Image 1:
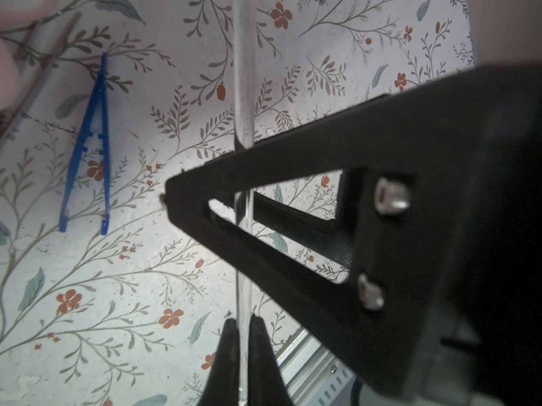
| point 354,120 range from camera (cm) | 4.6 |
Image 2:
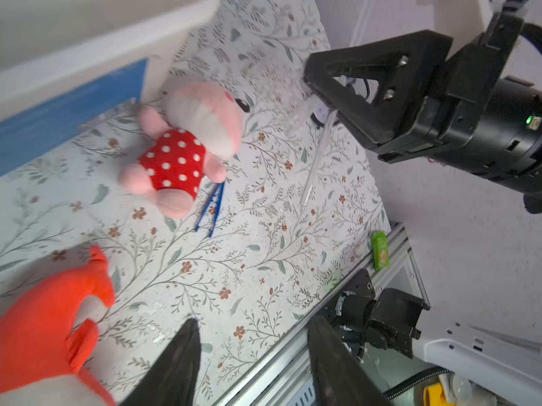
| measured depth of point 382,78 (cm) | 18.1 |
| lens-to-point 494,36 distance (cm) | 12.6 |
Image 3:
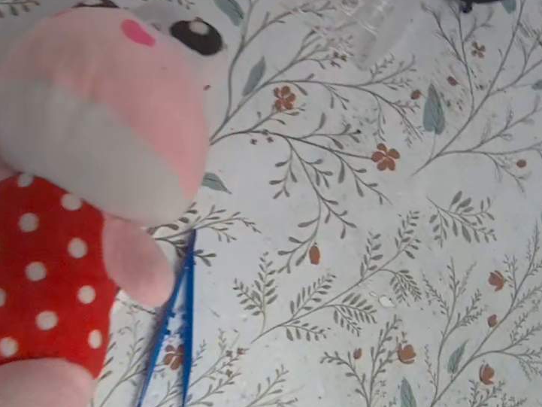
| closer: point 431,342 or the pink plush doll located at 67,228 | pink plush doll located at 67,228 |
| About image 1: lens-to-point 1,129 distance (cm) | 11.3 |
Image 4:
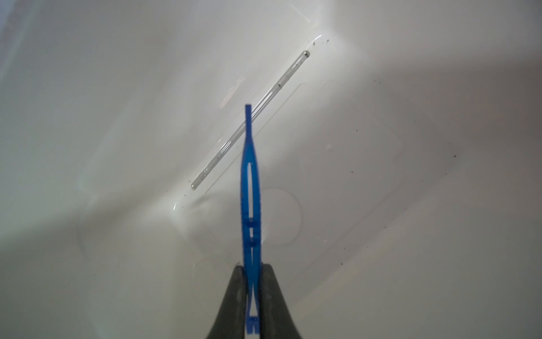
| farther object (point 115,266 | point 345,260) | point 345,260 |
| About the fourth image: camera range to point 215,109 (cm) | 18.7 |
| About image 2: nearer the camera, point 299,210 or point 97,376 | point 97,376 |
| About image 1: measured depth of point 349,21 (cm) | 22.4 |
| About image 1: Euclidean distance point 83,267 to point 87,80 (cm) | 11.6 |
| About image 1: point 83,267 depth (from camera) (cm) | 14.5 |
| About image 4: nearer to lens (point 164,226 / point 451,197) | point 451,197 |
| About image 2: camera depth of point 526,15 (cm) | 13.2 |
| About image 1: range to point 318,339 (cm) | 6.2 |
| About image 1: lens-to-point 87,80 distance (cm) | 13.0 |
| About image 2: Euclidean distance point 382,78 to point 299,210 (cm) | 29.9 |
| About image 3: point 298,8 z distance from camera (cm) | 34.9 |
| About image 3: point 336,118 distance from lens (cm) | 34.2 |
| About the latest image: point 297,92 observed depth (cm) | 20.8 |
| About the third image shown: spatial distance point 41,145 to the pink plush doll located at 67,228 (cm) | 3.5 |
